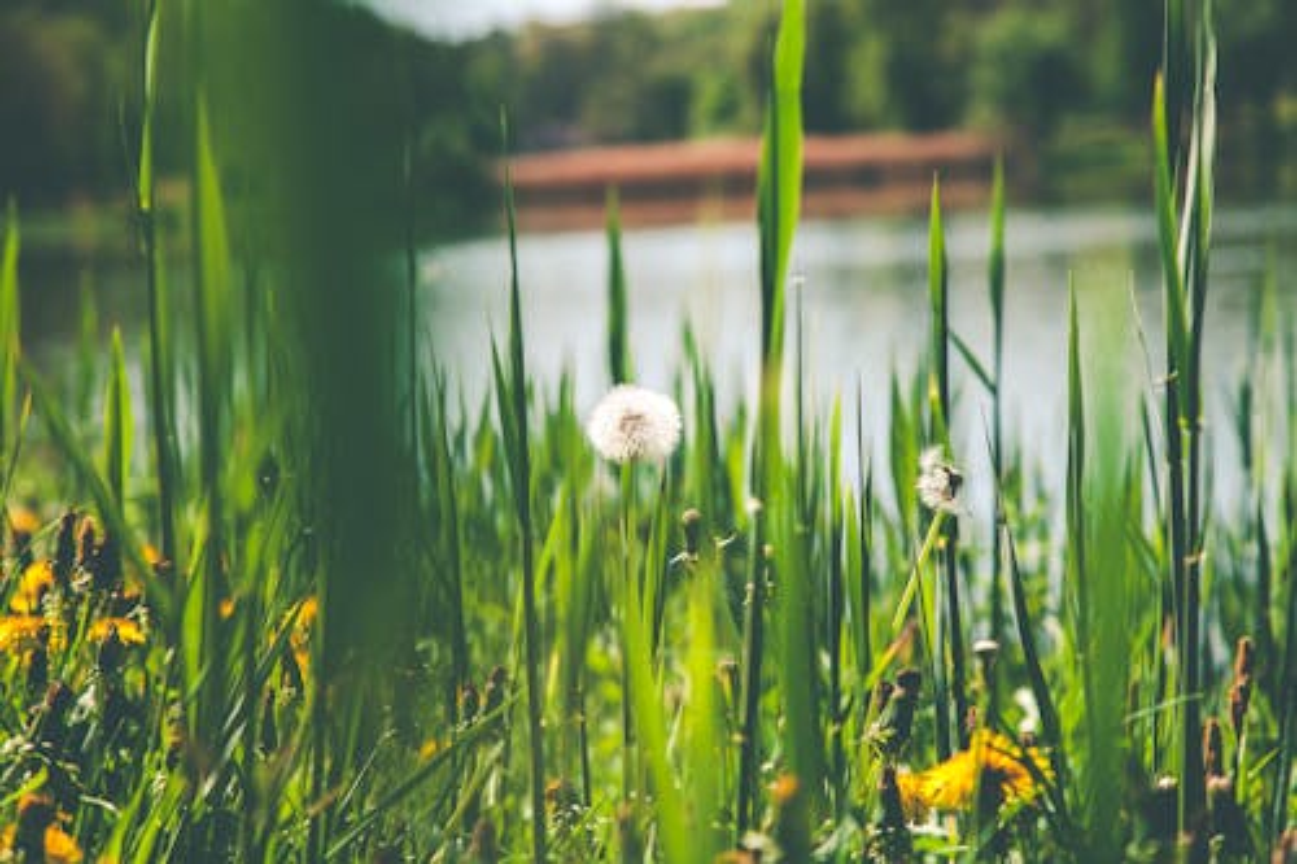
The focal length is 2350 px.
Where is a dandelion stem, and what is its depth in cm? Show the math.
Pixel: (916, 572)
Endpoints: (893, 636), (942, 512)
Size in pixels = sqrt((942 - 893)**2 + (636 - 512)**2) = 133 px
True size ~ 6.7 cm
Distance = focal length * true size / size in pixels = 2350 * 6.7 / 133 = 118.4 cm
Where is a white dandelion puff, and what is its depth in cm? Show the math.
Pixel: (634, 424)
Endpoints: (587, 424), (678, 426)
Size in pixels = sqrt((678 - 587)**2 + (426 - 424)**2) = 91 px
True size ~ 4.6 cm
Distance = focal length * true size / size in pixels = 2350 * 4.6 / 91 = 118.8 cm
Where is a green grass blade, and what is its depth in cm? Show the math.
Pixel: (616, 297)
Endpoints: (613, 188), (621, 382)
Size in pixels = sqrt((621 - 613)**2 + (382 - 188)**2) = 194 px
True size ~ 12.7 cm
Distance = focal length * true size / size in pixels = 2350 * 12.7 / 194 = 153.8 cm
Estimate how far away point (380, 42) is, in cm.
56.5
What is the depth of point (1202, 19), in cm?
107.8
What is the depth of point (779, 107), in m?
0.901
